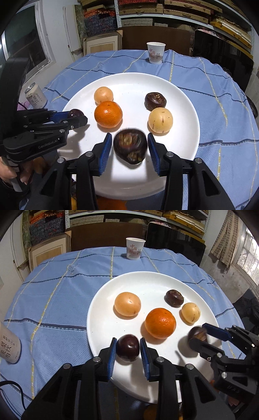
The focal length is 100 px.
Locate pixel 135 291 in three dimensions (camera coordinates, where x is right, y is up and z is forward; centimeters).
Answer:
(1.6, 5.2, 20.5)

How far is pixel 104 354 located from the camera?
0.089m

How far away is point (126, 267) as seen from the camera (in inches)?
11.61

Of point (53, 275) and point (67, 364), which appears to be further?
point (53, 275)

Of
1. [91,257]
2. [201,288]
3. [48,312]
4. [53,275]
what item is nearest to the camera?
[48,312]

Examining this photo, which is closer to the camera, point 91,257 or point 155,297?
point 155,297

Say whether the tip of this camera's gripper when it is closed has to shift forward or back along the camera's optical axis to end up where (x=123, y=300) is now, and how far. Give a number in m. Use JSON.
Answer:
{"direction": "forward", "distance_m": 0.023}

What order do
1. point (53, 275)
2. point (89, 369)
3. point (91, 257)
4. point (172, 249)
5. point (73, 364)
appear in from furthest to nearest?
point (172, 249), point (91, 257), point (53, 275), point (73, 364), point (89, 369)

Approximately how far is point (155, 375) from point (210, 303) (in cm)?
29.6

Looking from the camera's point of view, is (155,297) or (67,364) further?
(155,297)

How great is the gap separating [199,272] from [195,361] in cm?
43.5

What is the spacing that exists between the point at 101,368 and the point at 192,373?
2.88 inches

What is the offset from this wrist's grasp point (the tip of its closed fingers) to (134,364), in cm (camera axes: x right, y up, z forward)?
(0.9, -2.9, -0.7)

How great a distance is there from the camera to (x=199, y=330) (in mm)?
121

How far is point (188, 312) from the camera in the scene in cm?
16.5

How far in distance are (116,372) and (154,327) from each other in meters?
0.074

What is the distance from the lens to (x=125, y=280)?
0.195 m

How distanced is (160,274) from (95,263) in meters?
0.221

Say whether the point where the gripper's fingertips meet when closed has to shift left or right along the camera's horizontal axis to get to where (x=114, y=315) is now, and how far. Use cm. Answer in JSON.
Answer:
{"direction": "left", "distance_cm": 2.3}

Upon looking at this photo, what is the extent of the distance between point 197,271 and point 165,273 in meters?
0.240

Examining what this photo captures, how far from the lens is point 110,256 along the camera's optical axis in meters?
0.343

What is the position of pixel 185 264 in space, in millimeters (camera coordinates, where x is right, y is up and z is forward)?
(299, 273, 405)

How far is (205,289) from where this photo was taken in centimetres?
27.1

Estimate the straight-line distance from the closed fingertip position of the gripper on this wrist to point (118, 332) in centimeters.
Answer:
2.6

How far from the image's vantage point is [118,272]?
273 millimetres

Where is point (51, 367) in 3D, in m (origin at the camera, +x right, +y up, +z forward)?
(-0.119, -0.079, 0.106)

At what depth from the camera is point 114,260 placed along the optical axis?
12.55 inches
